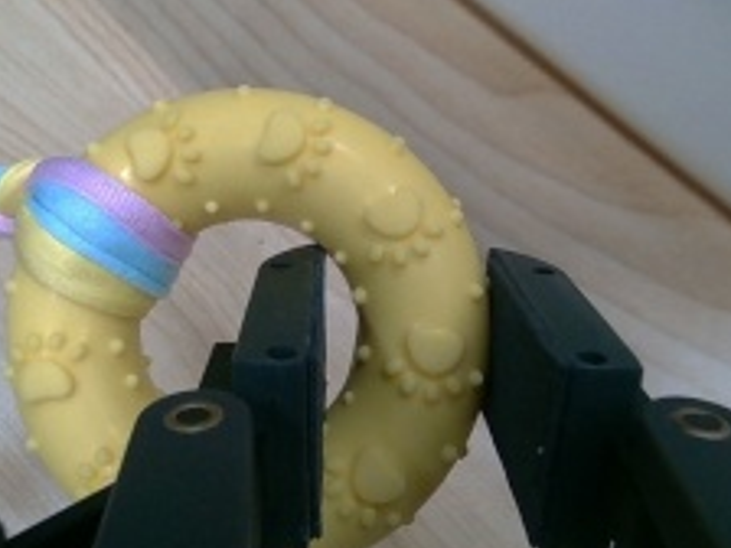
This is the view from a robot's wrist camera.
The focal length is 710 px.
- Range to the spot at pixel <507, 298>, in cm? Round it.
- Maybe 9 cm.
- Range to the spot at pixel <465, 37>, in cm? Round it.
- Maybe 20 cm.
- Range to the spot at pixel <647, 487>, in cm? Round it.
- Maybe 7 cm.
